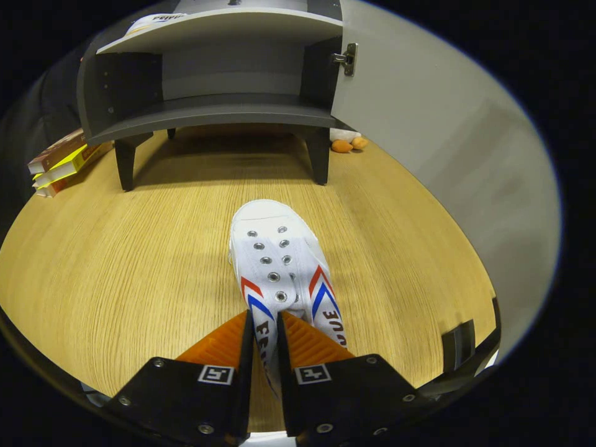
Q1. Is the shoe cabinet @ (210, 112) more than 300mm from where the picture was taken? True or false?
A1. false

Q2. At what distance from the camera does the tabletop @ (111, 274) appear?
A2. about 142mm

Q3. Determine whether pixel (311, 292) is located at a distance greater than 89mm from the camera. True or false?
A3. true

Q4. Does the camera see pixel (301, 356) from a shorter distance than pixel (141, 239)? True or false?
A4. true

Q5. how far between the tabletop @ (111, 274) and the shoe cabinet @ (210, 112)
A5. about 244mm

